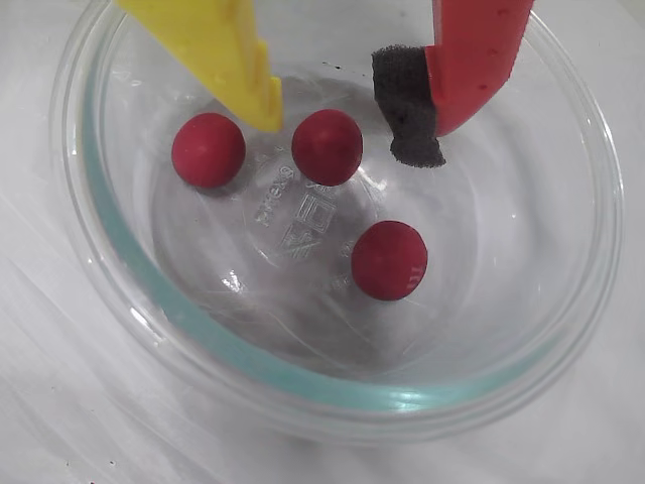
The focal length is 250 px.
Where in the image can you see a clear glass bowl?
[121,292]

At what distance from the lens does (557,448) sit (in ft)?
0.376
